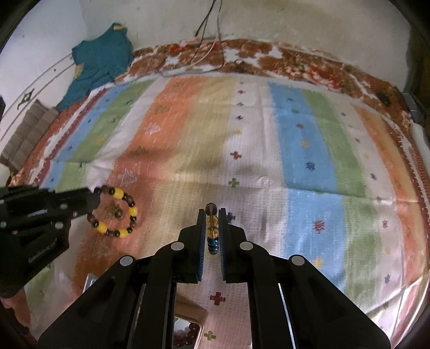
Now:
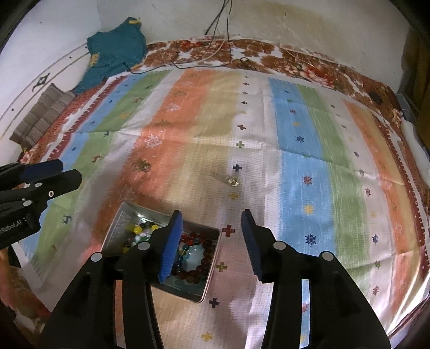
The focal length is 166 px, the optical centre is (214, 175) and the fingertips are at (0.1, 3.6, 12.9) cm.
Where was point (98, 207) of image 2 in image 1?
[74, 259]
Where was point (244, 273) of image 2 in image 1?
[234, 345]
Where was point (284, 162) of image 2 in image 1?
[291, 205]
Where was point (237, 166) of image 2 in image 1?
[229, 214]
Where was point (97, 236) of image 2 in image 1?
[78, 292]
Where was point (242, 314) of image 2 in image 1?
out of view
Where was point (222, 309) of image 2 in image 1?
out of view
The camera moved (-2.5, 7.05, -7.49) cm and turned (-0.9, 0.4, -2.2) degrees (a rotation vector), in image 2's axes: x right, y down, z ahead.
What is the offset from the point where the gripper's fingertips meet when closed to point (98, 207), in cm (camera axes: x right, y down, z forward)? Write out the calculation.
In image 1: (74, 259)
Lens distortion: too large to triangulate
Depth by eye ≈ 25.2 cm
Right of the camera ≈ -21.7 cm
Down from the camera ≈ 5.9 cm
From the fingertips = (right, down, depth) - fingertips = (-21.7, 5.9, 25.2) - (0.1, 3.6, 12.9) = (-21.8, 2.3, 12.3) cm
Would closing now pinch that exact spot? no
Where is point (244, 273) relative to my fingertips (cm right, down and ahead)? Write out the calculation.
In image 1: (234, 345)
Lens distortion: too large to triangulate
Depth by eye ≈ 20.1 cm
Right of the camera ≈ 4.2 cm
Down from the camera ≈ 13.9 cm
From the fingertips = (right, down, depth) - fingertips = (4.2, 13.9, 20.1) - (0.1, 3.6, 12.9) = (4.1, 10.3, 7.2) cm
Would closing now pinch that exact spot? no
